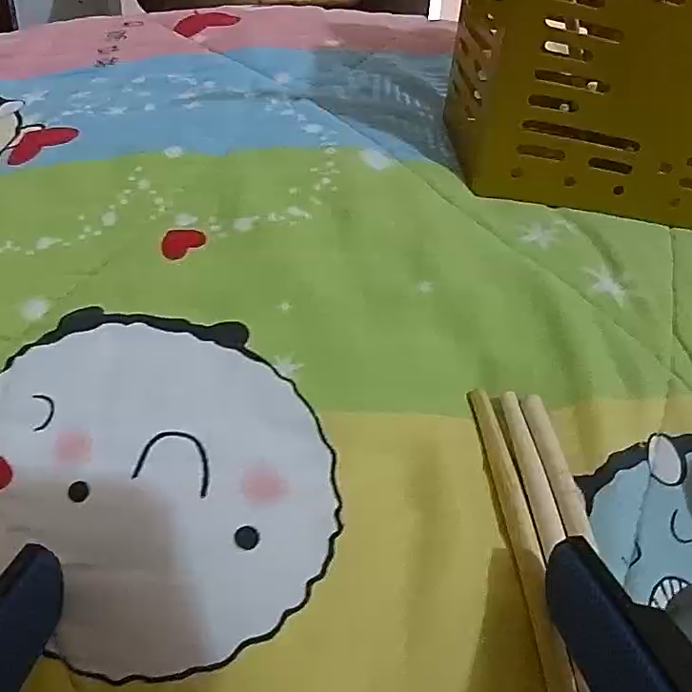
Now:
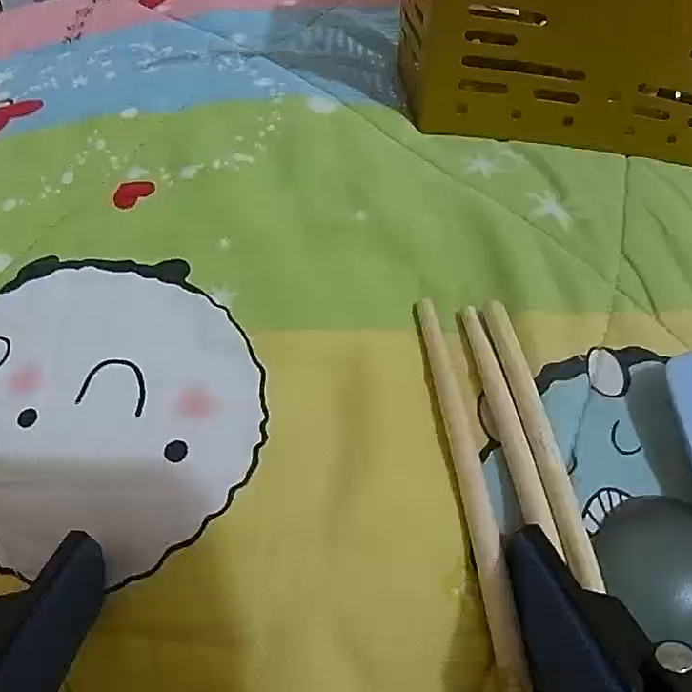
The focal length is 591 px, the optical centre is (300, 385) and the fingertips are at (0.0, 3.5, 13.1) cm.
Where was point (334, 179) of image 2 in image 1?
[394, 243]
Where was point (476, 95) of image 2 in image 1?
[532, 160]
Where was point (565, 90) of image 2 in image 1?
[619, 159]
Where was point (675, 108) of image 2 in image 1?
out of view
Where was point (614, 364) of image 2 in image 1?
[672, 451]
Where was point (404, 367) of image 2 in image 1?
[468, 455]
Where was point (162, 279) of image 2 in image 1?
[219, 343]
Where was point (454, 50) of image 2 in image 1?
[516, 114]
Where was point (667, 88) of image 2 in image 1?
out of view
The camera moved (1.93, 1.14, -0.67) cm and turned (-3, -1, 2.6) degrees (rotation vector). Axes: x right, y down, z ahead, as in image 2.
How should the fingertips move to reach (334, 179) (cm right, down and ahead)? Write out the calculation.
Same point in image 1: (394, 243)
Lens distortion: small
Without the rotation = (394, 243) rotated by (3, 1, -2.6) degrees = (399, 205)
Disparity in x = 399 - 334 = 65 px
Pixels from centre = 399 - 300 = 99 px
Depth = (focal length · move right - pixels from centre · move ahead) / disparity = (591 · 1.93 - 99 · (-0.67)) / 65 = (1140.63 - (-66.33)) / 65 = 1206.96 / 65 = 18.6 cm
Right of the camera ≈ 1.1 cm
Down from the camera ≈ -6.8 cm
Offset = (right, down, depth) - fingertips = (1.1, -6.8, 18.6) - (0.0, 3.5, 13.1) = (1.1, -10.3, 5.5) cm
Is that point where the fingertips would close? no
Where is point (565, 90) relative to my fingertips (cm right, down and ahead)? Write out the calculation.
Same point in image 1: (619, 159)
Lens distortion: too large to triangulate
Depth ≈ 19.0 cm
Right of the camera ≈ 10.2 cm
Down from the camera ≈ -11.3 cm
Offset = (right, down, depth) - fingertips = (10.2, -11.3, 19.0) - (0.0, 3.5, 13.1) = (10.2, -14.8, 5.9) cm
Is that point where the fingertips would close? no
